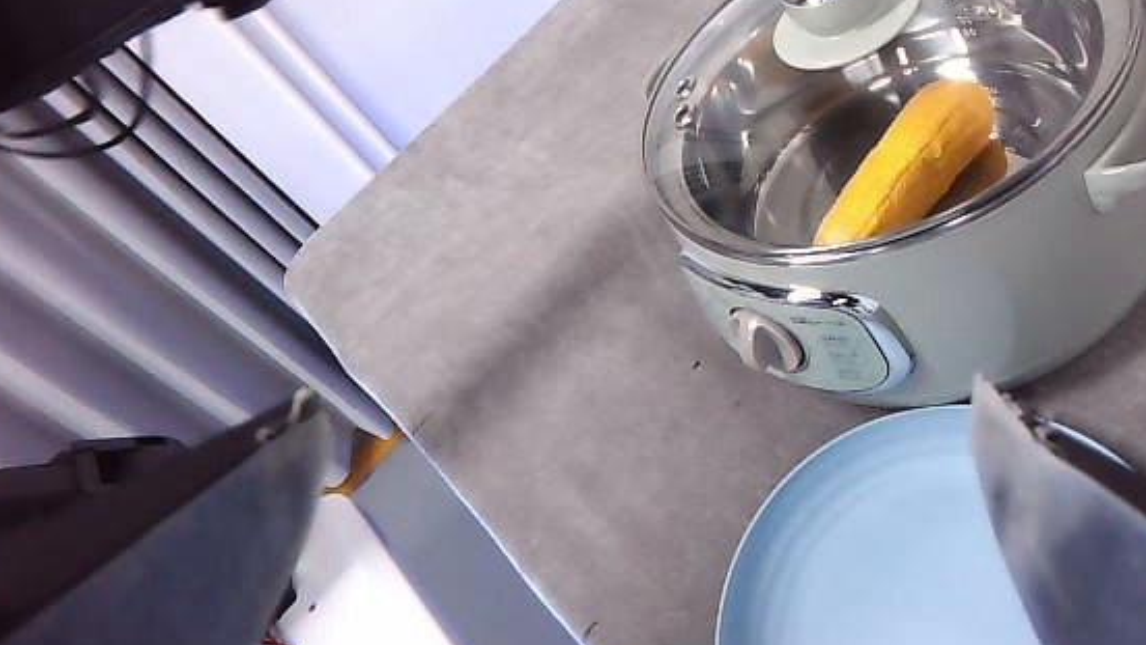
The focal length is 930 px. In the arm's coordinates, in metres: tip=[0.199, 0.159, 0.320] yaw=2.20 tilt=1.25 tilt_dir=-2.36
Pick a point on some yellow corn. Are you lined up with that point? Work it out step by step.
Yellow corn: at (908, 164)
Going straight down, the gripper lands: below the picture
Error right in the picture ~ 0.047 m
Error up in the picture ~ 0.294 m
Picture right, in the arm's axes = (cos(yaw), sin(yaw)) = (cos(2.20), sin(2.20)) = (-0.589, 0.808)
Picture up, in the arm's axes = (-sin(yaw), cos(yaw)) = (-0.808, -0.589)
Move = error right * picture right + error up * picture up = 0.047 * (-0.589, 0.808) + 0.294 * (-0.808, -0.589) = (-0.265, -0.135) m
New position = tip + move = (0.199, 0.159) + (-0.265, -0.135) = (-0.066, 0.024) m
Distance to move = sqrt((-0.265)**2 + (-0.135)**2) = 0.297 m
Lined up (within 0.02 m)? 0.297 >= 0.02, so no
